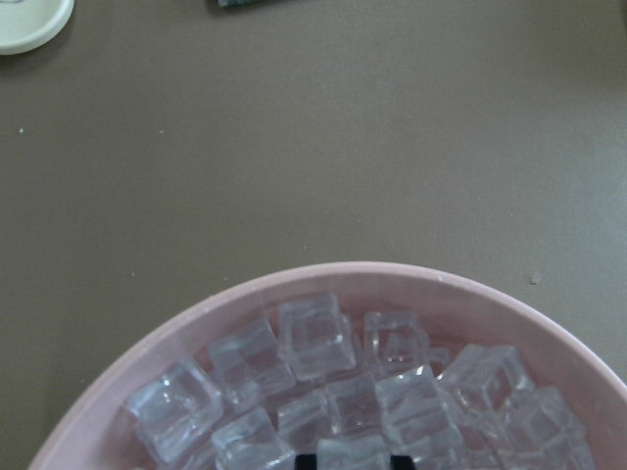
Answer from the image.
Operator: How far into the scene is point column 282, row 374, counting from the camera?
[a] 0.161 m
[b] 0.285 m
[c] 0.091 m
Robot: a
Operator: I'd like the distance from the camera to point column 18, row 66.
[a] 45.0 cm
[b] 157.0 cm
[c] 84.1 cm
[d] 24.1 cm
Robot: d
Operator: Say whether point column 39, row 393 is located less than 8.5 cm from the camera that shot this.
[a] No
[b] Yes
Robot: a
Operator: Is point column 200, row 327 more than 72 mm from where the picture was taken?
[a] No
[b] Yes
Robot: b
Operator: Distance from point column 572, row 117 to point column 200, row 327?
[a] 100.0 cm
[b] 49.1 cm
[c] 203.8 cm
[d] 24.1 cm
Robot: d
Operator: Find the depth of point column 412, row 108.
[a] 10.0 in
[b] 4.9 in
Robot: a
